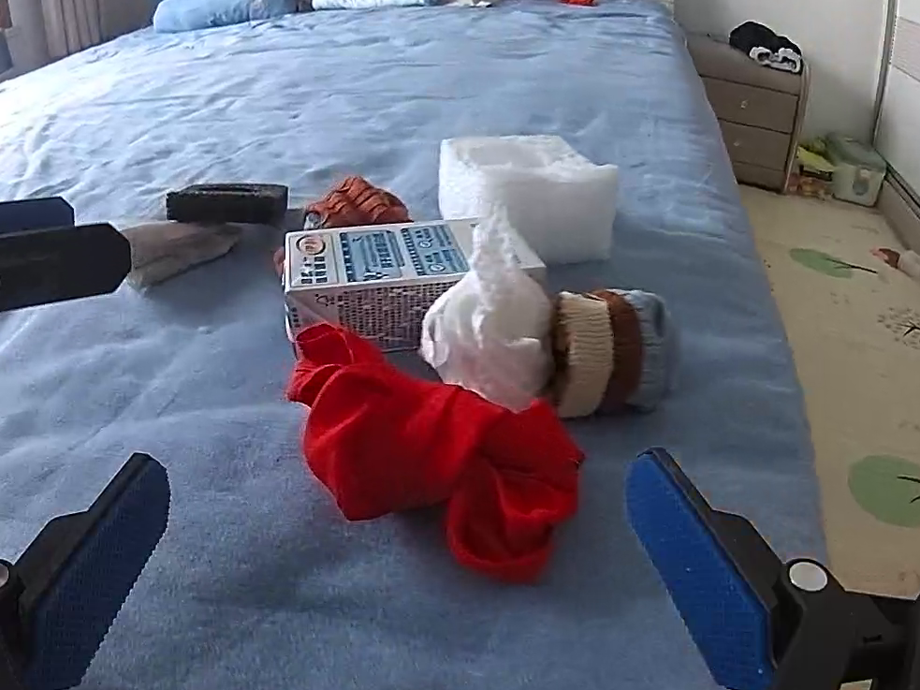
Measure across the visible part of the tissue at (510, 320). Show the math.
Actual span ≈ 4.1 cm
Edge pixels: (451, 286), (547, 341)
Apparent span = √((547 − 451)² + (341 − 286)²) = 111 px
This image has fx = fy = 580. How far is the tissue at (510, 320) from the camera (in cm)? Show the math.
Depth = focal length × actual span / apparent span = 580 × 4.1 / 111 = 21.4 cm
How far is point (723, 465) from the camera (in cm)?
18.6
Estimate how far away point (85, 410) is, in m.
0.227
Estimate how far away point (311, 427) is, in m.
0.171
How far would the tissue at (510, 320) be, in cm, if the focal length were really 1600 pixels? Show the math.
Depth = focal length × actual span / apparent span = 1600 × 4.1 / 111 = 59.1 cm
